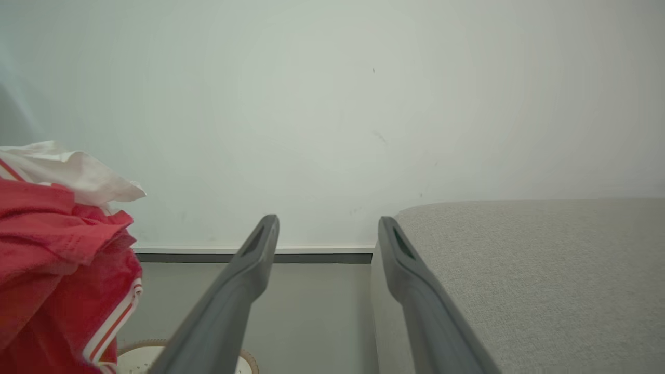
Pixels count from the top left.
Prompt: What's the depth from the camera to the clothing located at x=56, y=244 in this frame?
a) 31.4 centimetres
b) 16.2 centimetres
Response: b) 16.2 centimetres

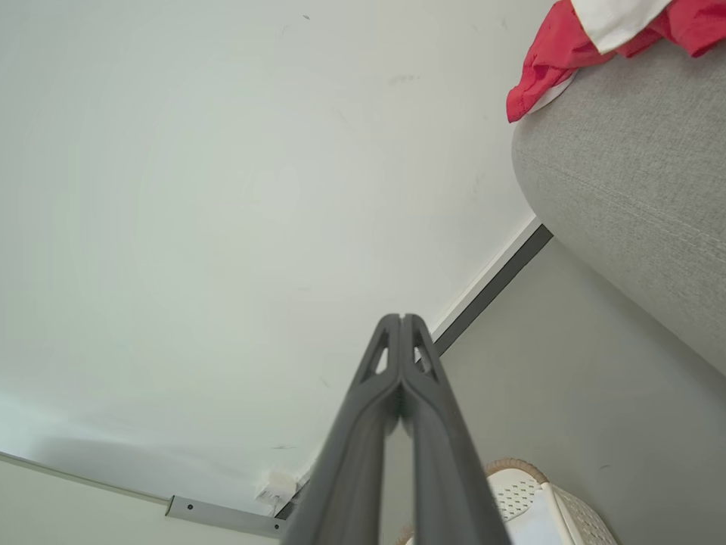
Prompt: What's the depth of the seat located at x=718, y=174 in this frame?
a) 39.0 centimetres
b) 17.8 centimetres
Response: b) 17.8 centimetres

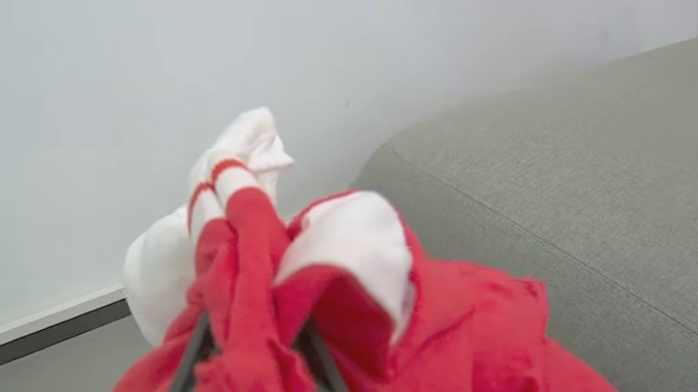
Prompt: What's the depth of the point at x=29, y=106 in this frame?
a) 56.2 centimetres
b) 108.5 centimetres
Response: a) 56.2 centimetres

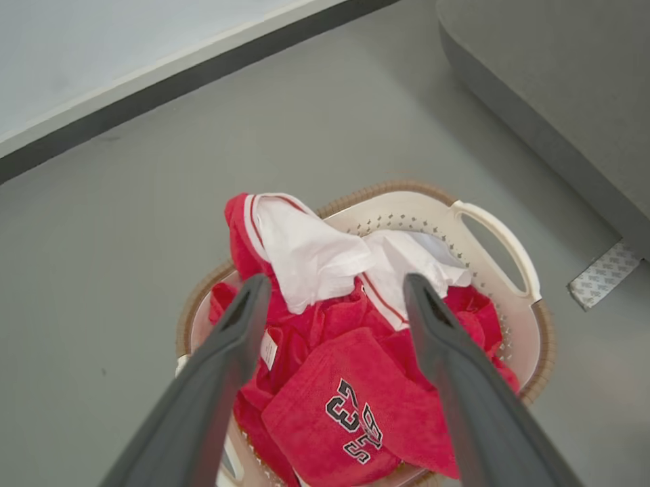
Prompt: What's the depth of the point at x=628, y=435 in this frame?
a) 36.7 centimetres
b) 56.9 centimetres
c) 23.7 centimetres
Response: a) 36.7 centimetres

